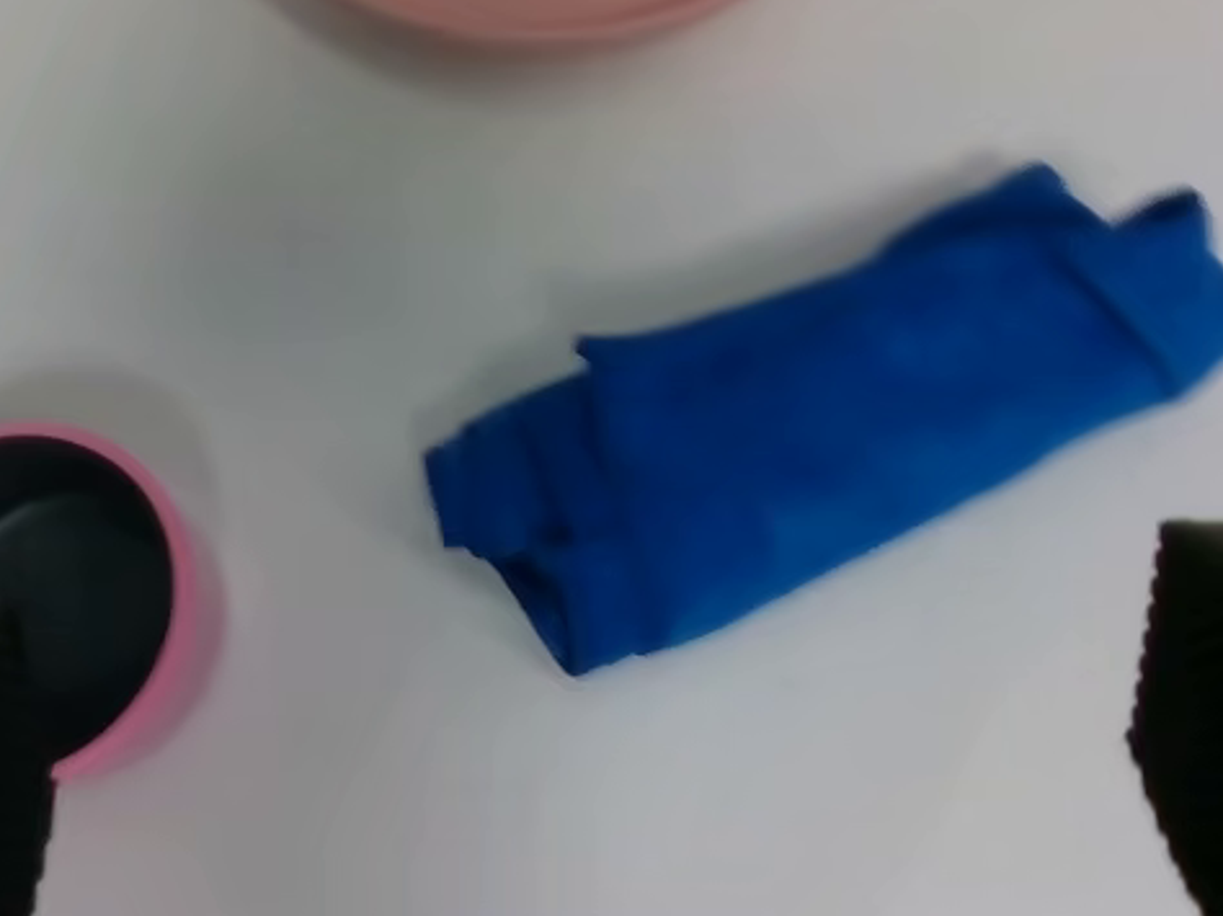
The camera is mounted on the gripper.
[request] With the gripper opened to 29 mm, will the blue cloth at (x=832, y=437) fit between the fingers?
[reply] no
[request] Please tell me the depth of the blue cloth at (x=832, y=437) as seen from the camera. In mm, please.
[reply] 365 mm
